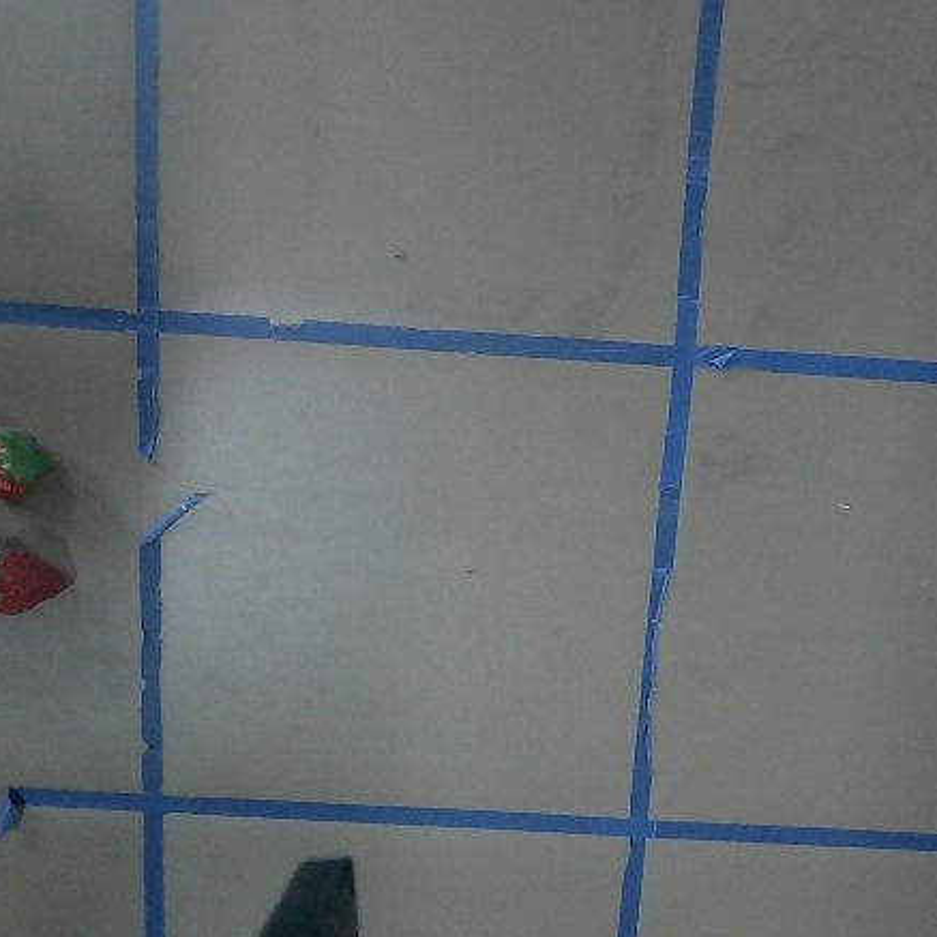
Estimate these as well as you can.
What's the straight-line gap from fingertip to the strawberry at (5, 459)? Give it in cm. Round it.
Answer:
38 centimeters
